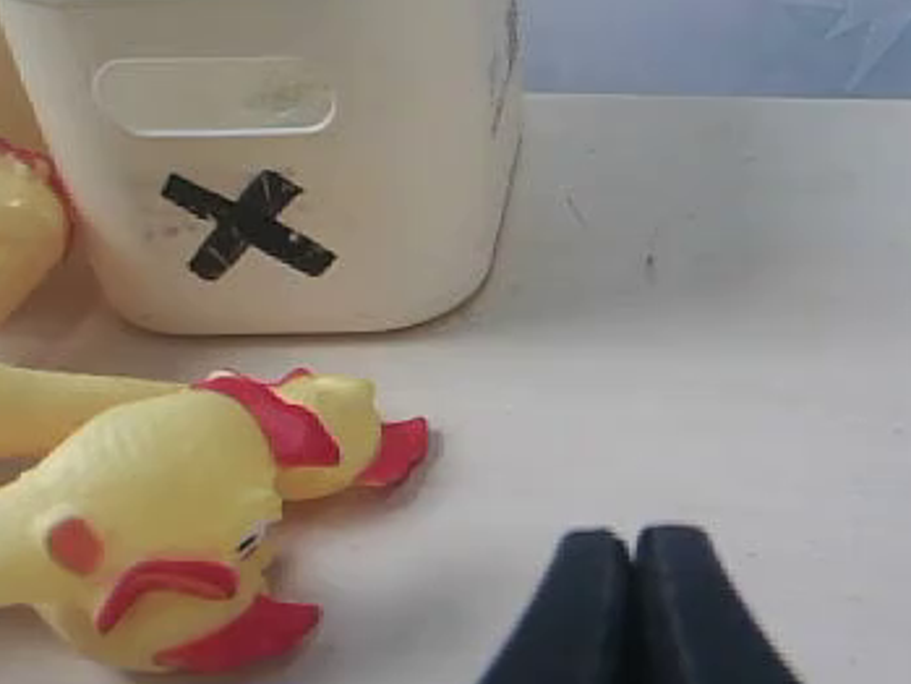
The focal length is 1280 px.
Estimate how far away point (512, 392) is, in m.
0.470
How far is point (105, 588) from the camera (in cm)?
32.5
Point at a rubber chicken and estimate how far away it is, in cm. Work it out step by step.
Position in the image: (129, 539)
Opposite edges: (114, 405), (114, 664)
Size in the image = 664 − 405 = 259 px
Physical size ≈ 6.7 cm
Depth = focal length × physical size / size in the image = 1280 × 6.7 / 259 = 33.1 cm
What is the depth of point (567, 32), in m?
0.851
